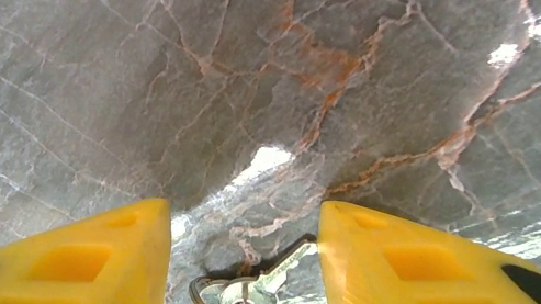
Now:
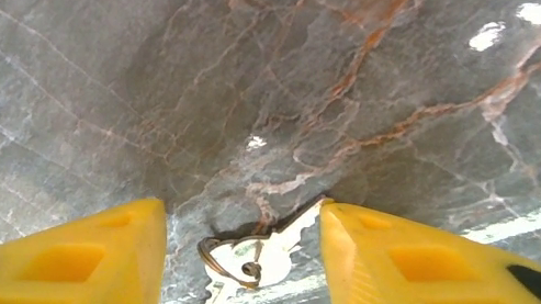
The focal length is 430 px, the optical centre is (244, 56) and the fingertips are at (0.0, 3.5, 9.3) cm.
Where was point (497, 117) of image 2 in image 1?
[452, 166]
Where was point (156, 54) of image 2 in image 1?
[140, 114]
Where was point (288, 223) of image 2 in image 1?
[276, 264]
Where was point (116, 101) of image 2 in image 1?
[108, 155]
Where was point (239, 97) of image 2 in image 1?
[216, 150]
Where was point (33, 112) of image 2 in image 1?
[35, 165]
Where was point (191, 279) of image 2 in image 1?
out of view
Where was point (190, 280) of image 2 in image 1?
out of view
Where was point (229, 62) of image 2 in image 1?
[205, 120]
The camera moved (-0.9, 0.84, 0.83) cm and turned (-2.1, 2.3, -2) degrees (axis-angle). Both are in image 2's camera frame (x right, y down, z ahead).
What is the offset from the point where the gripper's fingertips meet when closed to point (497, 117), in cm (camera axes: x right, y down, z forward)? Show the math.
In image 1: (452, 166)
Lens distortion: small
Without the rotation = (452, 166) rotated by (2.1, -2.3, 2) degrees = (426, 154)
Disparity in x = 426 - 497 = -71 px
Pixels from centre = 426 - 244 = 182 px
Depth = (focal length * move right - pixels from centre * move ahead) / disparity = (430 * (-0.9) - 182 * 0.83) / (-71) = (-387 - 151.06) / (-71) = -538.06 / (-71) = 7.6 cm
Right of the camera = (x - centre x) * depth / focal length = (497 - 244) * 7.6 / 430 = 4.5 cm
Down from the camera = (y - centre y) * depth / focal length = (117 - 56) * 7.6 / 430 = 1.1 cm
From the fingertips = (right, down, depth) - fingertips = (4.5, 1.1, 7.6) - (0.0, 3.5, 9.3) = (4.5, -2.4, -1.7) cm
Would closing now pinch that exact spot? no
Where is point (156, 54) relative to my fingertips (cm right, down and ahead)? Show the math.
In image 1: (140, 114)
Lens distortion: small
Without the rotation = (140, 114) rotated by (2.1, -2.3, 2) degrees = (120, 95)
Disparity in y = 95 - 54 = 41 px
Pixels from centre = 95 - 56 = 39 px
Depth = (focal length * move down - pixels from centre * move ahead) / disparity = (430 * 0.84 - 39 * 0.83) / 41 = (361.2 - 32.37) / 41 = 328.83 / 41 = 8.0 cm
Right of the camera = (x - centre x) * depth / focal length = (156 - 244) * 8.0 / 430 = -1.6 cm
Down from the camera = (y - centre y) * depth / focal length = (54 - 56) * 8.0 / 430 = 0.0 cm
From the fingertips = (right, down, depth) - fingertips = (-1.6, 0.0, 8.0) - (0.0, 3.5, 9.3) = (-1.6, -3.5, -1.3) cm
Would closing now pinch that exact spot? no
